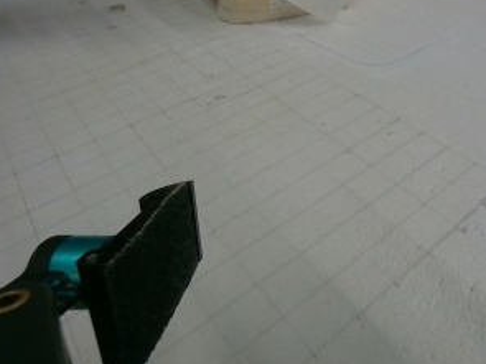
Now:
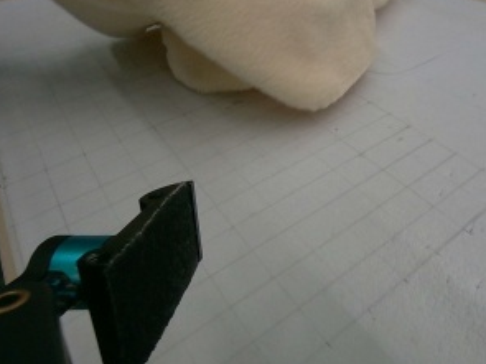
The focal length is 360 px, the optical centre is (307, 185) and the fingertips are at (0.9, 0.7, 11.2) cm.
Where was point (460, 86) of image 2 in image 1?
[451, 76]
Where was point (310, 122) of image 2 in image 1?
[295, 118]
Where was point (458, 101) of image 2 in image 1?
[449, 92]
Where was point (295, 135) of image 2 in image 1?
[279, 132]
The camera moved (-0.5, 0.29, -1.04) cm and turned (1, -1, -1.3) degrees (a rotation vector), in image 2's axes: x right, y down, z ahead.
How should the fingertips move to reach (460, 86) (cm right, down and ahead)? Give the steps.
Match in image 1: (451, 76)
Lens distortion: small
With the camera's turn undone = (451, 76) rotated by (-1, 1, 1.3) degrees = (460, 85)
Parallax in y = 85 - 86 = -1 px, too small to triangulate
Depth ≈ 28.9 cm
Right of the camera = (x - centre x) × depth / focal length = (460 - 307) × 28.9 / 360 = 12.3 cm
Down from the camera = (y - centre y) × depth / focal length = (86 - 185) × 28.9 / 360 = -7.9 cm
From the fingertips = (right, down, depth) - fingertips = (12.3, -7.9, 28.9) - (0.9, 0.7, 11.2) = (11.4, -8.6, 17.7) cm
Between the fingers? no
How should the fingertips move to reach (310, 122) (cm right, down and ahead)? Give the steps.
Match in image 1: (295, 118)
Lens distortion: small
With the camera's turn undone = (295, 118) rotated by (-1, 1, 1.3) degrees = (303, 124)
Parallax in x = 303 - 310 = -7 px, too small to triangulate
Depth ≈ 25.6 cm
Right of the camera = (x - centre x) × depth / focal length = (310 - 307) × 25.6 / 360 = 0.2 cm
Down from the camera = (y - centre y) × depth / focal length = (122 - 185) × 25.6 / 360 = -4.5 cm
From the fingertips = (right, down, depth) - fingertips = (0.2, -4.5, 25.6) - (0.9, 0.7, 11.2) = (-0.7, -5.2, 14.4) cm
Between the fingers? no
